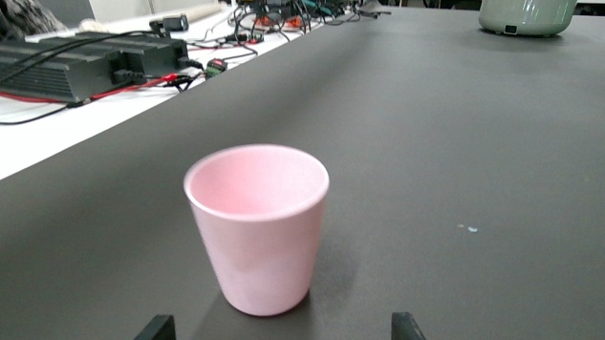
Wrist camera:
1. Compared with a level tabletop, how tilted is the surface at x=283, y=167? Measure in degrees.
80
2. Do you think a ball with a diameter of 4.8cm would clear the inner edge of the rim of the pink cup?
yep
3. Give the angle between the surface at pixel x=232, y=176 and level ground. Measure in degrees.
81
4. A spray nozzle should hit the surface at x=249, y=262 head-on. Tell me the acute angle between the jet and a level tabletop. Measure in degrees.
10
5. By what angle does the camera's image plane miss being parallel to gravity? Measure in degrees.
29
